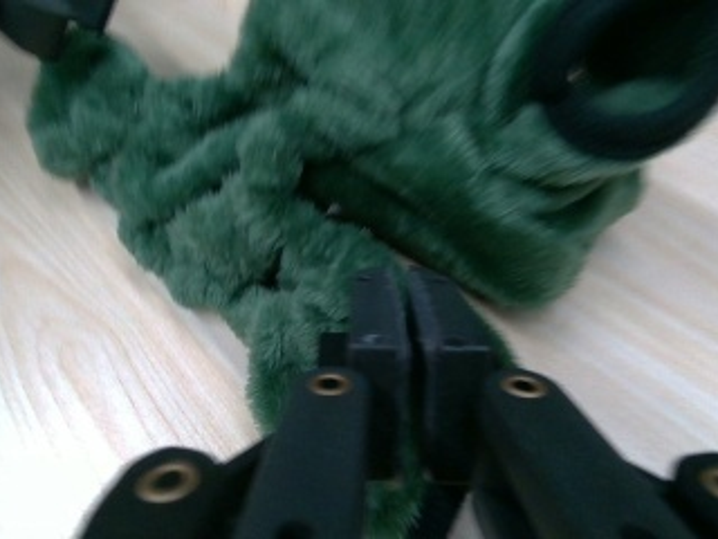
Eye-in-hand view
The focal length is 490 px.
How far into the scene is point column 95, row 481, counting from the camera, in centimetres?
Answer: Point column 95, row 481 sits about 14 cm away.
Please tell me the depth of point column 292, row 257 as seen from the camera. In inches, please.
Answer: About 5 in from the camera.
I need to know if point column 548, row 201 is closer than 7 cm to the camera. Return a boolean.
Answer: false
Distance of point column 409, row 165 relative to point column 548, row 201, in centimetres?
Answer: That's roughly 4 cm.
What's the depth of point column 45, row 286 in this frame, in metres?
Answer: Around 0.18 m.
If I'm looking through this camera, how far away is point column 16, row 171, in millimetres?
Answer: Maybe 216 mm.
